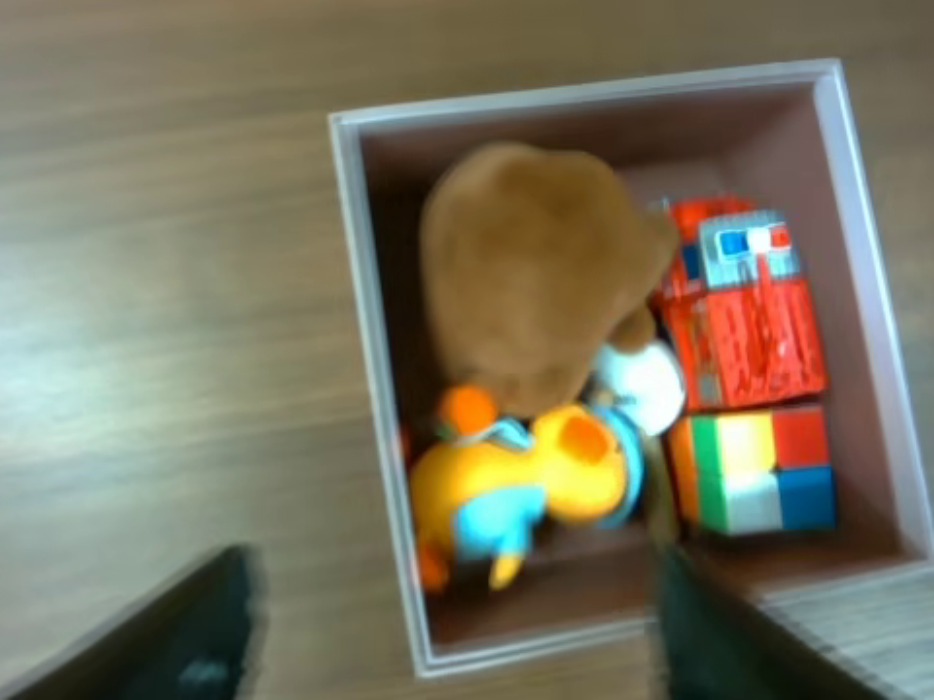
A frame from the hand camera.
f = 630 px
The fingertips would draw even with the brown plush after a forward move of 14.9 cm.
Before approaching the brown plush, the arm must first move 3.2 cm right and 0.4 cm up.
